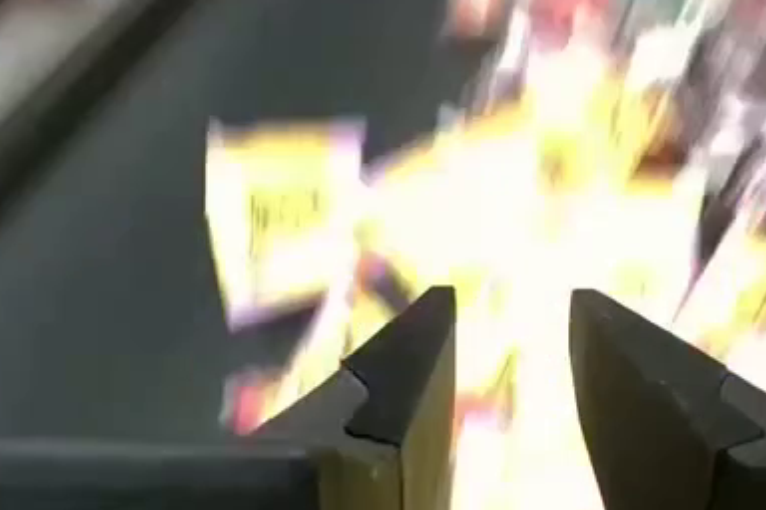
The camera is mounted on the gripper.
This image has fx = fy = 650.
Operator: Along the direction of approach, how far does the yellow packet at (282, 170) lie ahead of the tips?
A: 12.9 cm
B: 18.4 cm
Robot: B
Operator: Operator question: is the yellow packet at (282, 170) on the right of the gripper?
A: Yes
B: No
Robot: B
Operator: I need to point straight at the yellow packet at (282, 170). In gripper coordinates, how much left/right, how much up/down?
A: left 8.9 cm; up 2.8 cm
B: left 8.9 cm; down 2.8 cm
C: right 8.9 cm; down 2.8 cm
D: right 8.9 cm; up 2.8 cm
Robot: B
